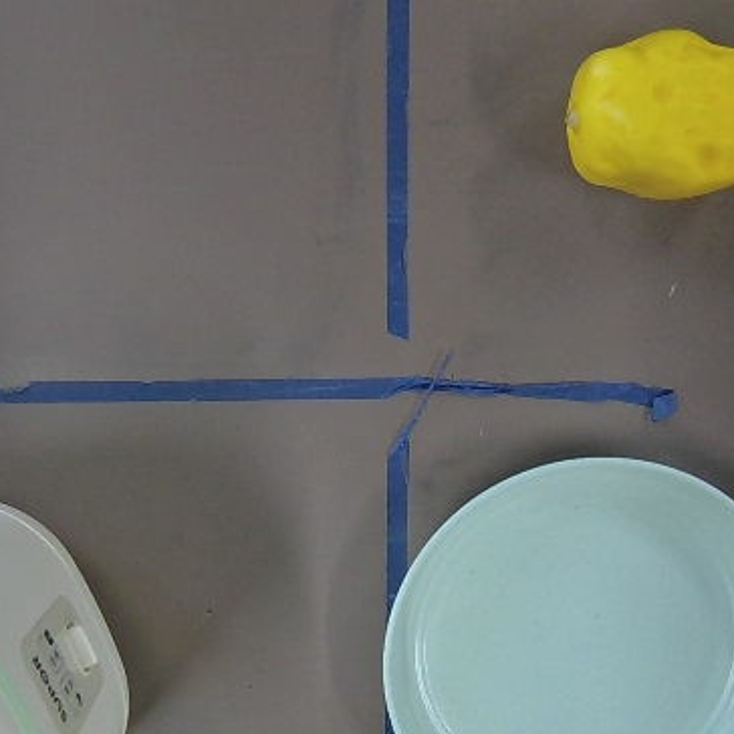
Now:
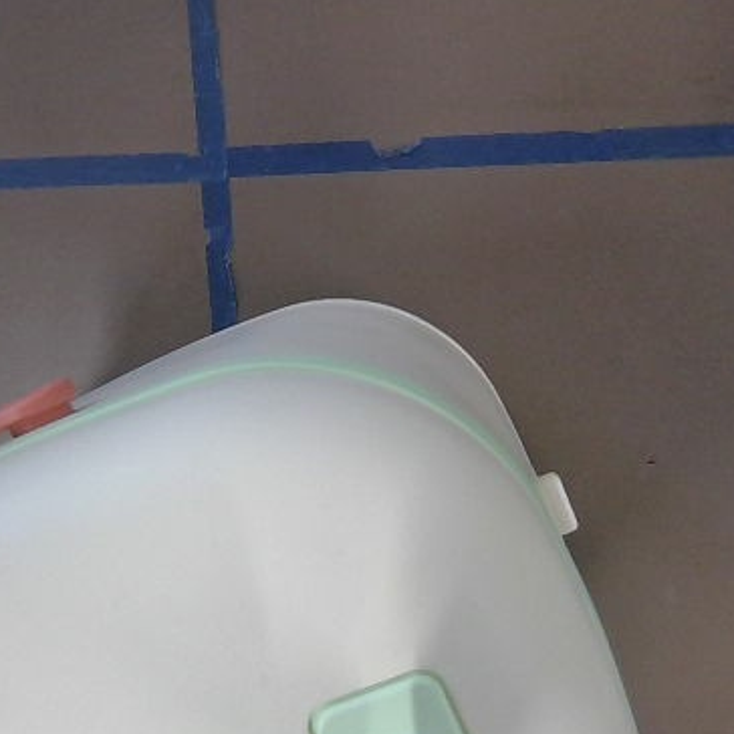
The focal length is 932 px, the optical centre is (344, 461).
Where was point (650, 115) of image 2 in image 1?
[186, 373]
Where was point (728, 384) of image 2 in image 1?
[258, 555]
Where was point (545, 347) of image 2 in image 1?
[126, 528]
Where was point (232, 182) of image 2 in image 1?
out of view
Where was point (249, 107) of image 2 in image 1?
out of view
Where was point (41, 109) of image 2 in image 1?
out of view
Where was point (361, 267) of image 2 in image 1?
out of view
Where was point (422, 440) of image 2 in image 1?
out of view
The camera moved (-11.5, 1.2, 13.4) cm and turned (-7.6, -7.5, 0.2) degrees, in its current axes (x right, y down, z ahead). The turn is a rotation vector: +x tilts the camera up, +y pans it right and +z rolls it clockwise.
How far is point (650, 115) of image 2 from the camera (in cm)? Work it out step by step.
Match in image 1: (186, 373)
Lens distortion: small
Without the rotation = (186, 373) rotated by (7.6, 7.5, -0.2) degrees = (307, 248)
Disparity in x = 307 − 650 = -343 px
Pixels from centre = 307 − 344 = -37 px
Depth = (focal length × move right − pixels from centre × move ahead) / disparity = (932 × (-11.5) − (-37) × 13.4) / (-343) = (-10718 − (-495.8)) / (-343) = -10222.2 / (-343) = 29.8 cm
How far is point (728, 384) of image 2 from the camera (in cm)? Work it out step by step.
Match in image 1: (258, 555)
Lens distortion: small
Without the rotation = (258, 555) rotated by (7.6, 7.5, -0.2) degrees = (381, 431)
Disparity in x = 381 − 728 = -347 px
Pixels from centre = 381 − 344 = 37 px
Depth = (focal length × move right − pixels from centre × move ahead) / disparity = (932 × (-11.5) − 37 × 13.4) / (-347) = (-10718 − 495.8) / (-347) = -11213.8 / (-347) = 32.3 cm
